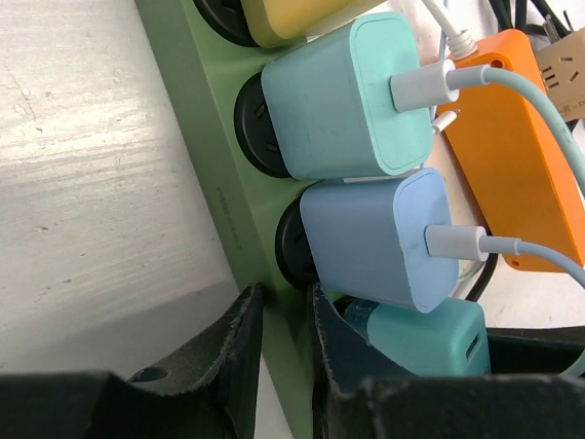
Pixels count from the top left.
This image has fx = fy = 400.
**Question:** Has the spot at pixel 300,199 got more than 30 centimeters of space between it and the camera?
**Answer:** no

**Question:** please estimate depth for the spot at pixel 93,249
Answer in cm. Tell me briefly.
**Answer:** Its depth is about 12.8 centimeters.

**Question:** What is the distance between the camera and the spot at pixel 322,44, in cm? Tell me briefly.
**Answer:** Estimated at 10.7 centimeters.

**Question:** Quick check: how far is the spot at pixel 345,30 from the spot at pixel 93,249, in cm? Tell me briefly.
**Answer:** Somewhere around 9.9 centimeters.

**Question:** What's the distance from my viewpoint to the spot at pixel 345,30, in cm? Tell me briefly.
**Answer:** Close to 10.1 centimeters.

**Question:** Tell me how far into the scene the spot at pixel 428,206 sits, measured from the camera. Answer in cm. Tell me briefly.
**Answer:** The depth is 11.9 centimeters.

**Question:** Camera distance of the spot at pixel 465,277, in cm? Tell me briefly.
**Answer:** About 26.4 centimeters from the camera.

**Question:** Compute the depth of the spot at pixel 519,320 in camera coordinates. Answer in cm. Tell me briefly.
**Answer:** Roughly 32.4 centimeters.

